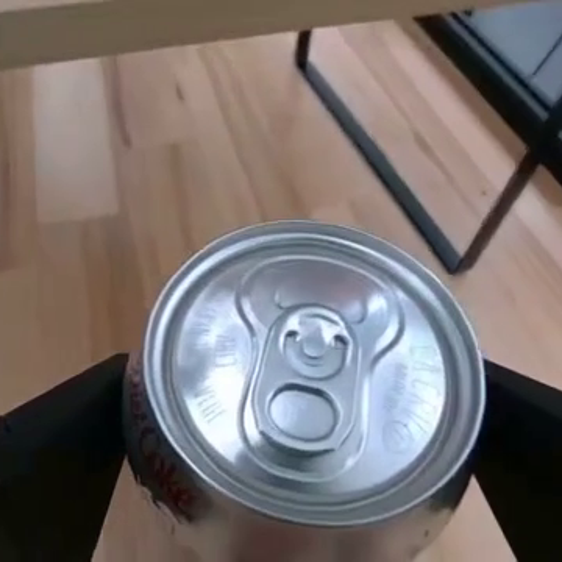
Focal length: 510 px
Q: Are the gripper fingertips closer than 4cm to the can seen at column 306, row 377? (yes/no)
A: yes
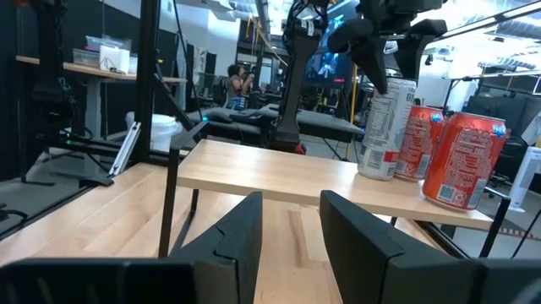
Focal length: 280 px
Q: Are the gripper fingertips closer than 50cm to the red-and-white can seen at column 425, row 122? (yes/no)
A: yes
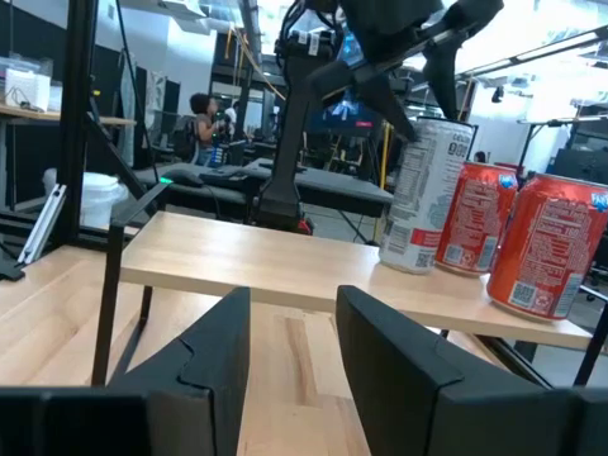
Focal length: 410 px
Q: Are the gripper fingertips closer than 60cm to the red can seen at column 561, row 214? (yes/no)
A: yes
